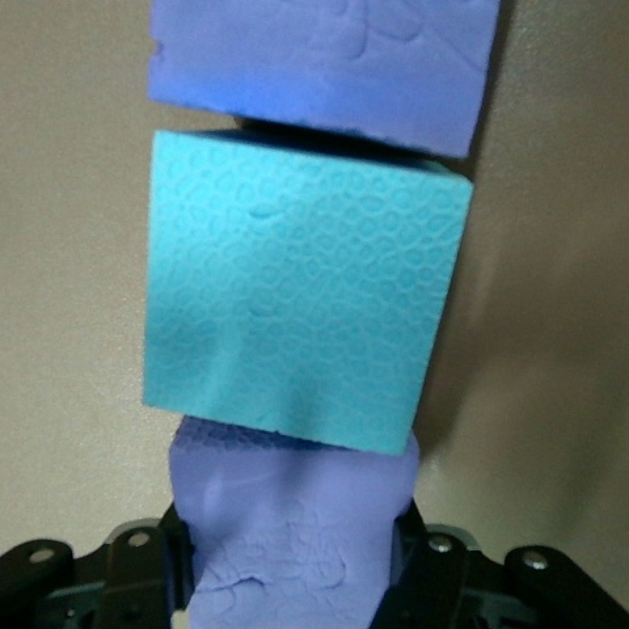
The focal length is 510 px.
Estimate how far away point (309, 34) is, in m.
0.087
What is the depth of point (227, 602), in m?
0.134
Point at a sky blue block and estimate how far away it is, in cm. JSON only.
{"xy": [302, 262], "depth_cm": 10.1}
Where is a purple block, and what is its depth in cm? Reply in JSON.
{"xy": [385, 71], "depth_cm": 8.8}
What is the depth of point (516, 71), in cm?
13.7
